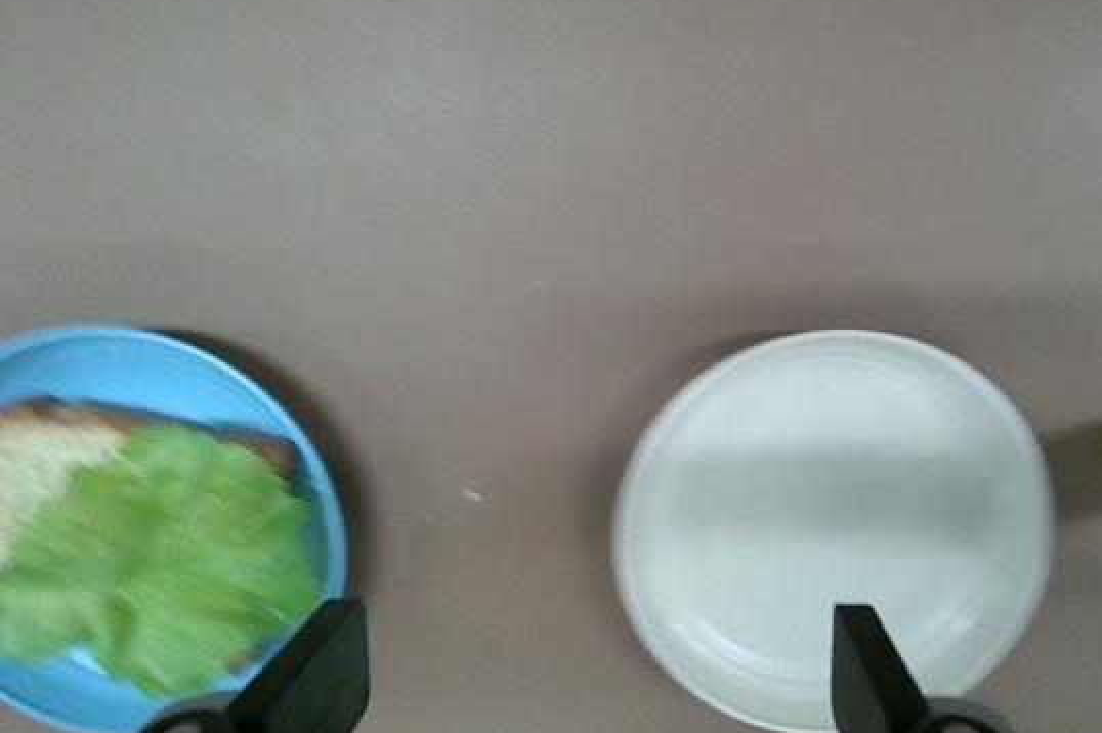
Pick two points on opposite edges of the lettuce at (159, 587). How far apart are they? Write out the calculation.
Physical size ≈ 11.3 cm
Opposite edges: (134, 682), (202, 433)
Size in the image = sqrt((202 - 134)^2 + (682 - 433)^2) = 258 px
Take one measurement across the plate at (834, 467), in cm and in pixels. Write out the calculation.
Physical size ≈ 20.6 cm
Opposite edges: (620, 594), (1043, 462)
Size in the image = sqrt((1043 - 620)^2 + (594 - 462)^2) = 443 px
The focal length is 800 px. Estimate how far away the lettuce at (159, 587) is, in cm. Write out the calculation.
Depth = focal length * physical size / size in the image = 800 * 11.3 / 258 = 35.0 cm
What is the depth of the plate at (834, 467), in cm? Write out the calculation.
Depth = focal length * physical size / size in the image = 800 * 20.6 / 443 = 37.2 cm
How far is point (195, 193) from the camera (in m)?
0.356
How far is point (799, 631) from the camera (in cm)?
38.5
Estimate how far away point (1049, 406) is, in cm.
38.0
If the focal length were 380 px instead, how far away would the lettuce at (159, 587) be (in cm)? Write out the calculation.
Depth = focal length * physical size / size in the image = 380 * 11.3 / 258 = 16.6 cm
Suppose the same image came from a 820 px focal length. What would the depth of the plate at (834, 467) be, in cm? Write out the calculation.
Depth = focal length * physical size / size in the image = 820 * 20.6 / 443 = 38.1 cm
